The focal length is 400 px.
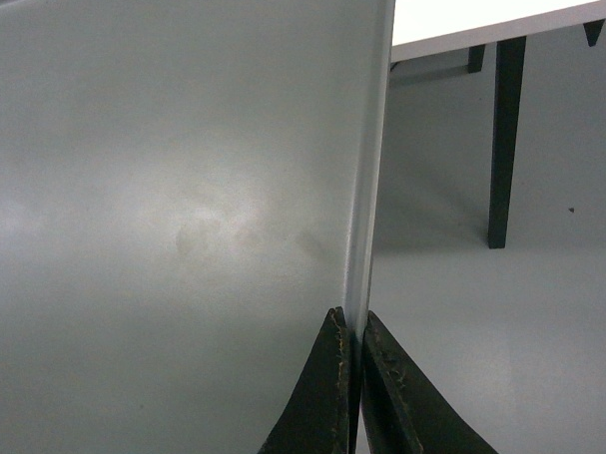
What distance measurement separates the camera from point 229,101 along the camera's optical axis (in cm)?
13.5

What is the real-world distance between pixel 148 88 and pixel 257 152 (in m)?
0.06

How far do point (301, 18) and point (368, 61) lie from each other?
0.105ft

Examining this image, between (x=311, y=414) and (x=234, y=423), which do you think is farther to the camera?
(x=234, y=423)

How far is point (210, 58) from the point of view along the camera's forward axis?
5.65 inches

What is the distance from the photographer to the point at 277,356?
108 millimetres

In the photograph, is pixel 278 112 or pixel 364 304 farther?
pixel 278 112

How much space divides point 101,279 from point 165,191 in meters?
0.04

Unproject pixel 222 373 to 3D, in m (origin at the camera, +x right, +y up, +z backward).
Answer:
(-0.023, -0.041, -0.112)

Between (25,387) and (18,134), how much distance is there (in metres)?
0.10

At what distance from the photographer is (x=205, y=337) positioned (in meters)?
0.12

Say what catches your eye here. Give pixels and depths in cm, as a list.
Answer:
- tray [163,206]: 13.3 cm

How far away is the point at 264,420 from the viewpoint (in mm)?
104

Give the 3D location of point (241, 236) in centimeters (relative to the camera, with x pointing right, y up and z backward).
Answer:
(-1.9, -0.3, -12.0)

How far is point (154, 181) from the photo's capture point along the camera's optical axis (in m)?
0.14

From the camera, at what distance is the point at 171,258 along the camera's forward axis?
127mm

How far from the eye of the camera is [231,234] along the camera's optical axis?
122mm

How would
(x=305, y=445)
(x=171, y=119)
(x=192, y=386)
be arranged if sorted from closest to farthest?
(x=305, y=445)
(x=192, y=386)
(x=171, y=119)
